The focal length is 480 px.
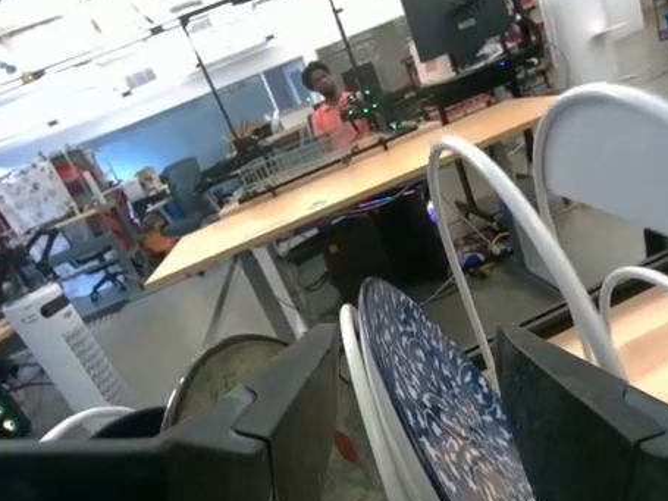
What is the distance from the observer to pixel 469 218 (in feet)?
10.116

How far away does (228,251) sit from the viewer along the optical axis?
1.698 metres

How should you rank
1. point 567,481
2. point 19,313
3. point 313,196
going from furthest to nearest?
point 313,196
point 19,313
point 567,481

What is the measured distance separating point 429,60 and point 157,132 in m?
3.264

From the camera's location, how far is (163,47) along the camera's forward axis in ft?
15.643

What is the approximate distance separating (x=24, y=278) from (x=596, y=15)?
5916 millimetres

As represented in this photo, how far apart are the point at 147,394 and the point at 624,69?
5842 mm

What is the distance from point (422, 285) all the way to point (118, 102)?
389.8 cm

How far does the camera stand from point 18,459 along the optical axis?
0.036 m

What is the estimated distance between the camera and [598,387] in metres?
0.069

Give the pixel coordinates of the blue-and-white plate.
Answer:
[438,410]

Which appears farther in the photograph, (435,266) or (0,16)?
(0,16)

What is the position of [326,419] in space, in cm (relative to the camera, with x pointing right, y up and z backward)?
(-0.1, -3.1, -8.8)

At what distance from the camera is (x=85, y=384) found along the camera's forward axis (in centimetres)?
159.8

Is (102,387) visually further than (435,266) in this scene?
No

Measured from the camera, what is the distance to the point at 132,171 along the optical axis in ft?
16.843

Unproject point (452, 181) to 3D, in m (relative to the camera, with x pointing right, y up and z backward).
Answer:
(0.851, 0.491, -3.335)

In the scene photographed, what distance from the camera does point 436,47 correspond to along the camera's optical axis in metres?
2.711
